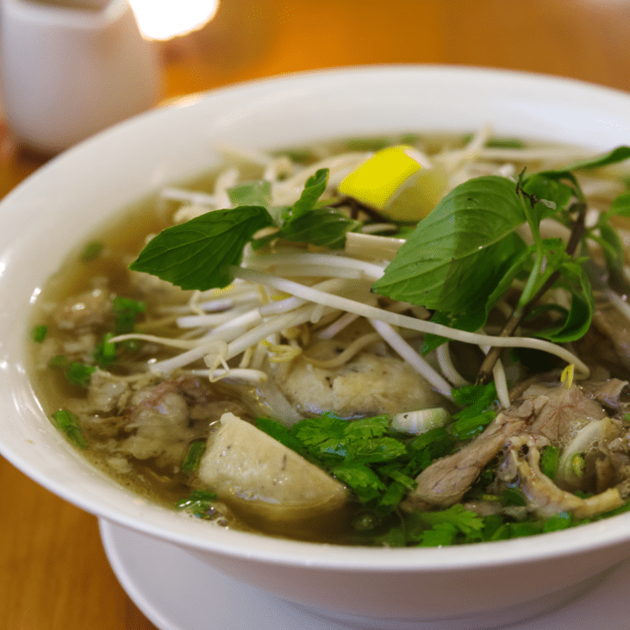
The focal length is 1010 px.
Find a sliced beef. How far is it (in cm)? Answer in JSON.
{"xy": [515, 421], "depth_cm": 23.7}
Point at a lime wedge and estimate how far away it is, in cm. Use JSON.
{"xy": [396, 184], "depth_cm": 26.1}
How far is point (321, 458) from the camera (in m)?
0.238
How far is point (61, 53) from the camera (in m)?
0.361
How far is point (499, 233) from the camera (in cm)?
23.7
